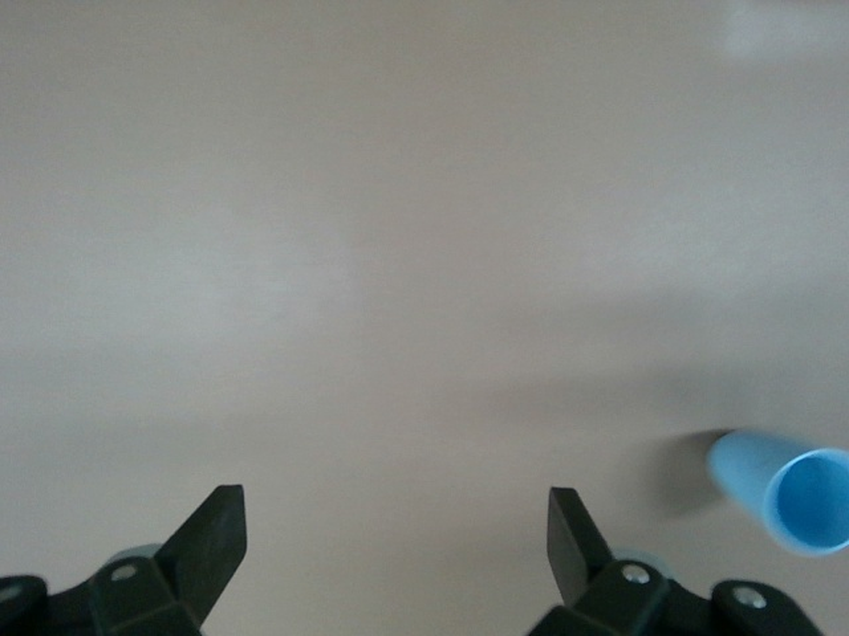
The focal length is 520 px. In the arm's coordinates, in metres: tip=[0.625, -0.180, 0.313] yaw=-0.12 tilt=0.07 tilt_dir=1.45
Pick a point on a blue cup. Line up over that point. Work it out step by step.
Blue cup: at (805, 496)
Where the gripper would land: (418, 385)
Offset right in the image ≈ 0.328 m
Offset up in the image ≈ -0.094 m
Image right, in the arm's axes = (cos(yaw), sin(yaw)) = (cos(-0.12), sin(-0.12)) = (0.993, -0.120)
Image up, in the arm's axes = (-sin(yaw), cos(yaw)) = (0.120, 0.993)
Move = offset right × image right + offset up × image up = 0.328 × (0.993, -0.120) + (-0.094) × (0.120, 0.993) = (0.314, -0.133) m
New position = tip + move = (0.625, -0.180) + (0.314, -0.133) = (0.939, -0.313) m
Distance to move = √(0.314² + (-0.133)²) = 0.341 m
Lined up already (within 0.02 m)? 0.341 ≥ 0.02, so no
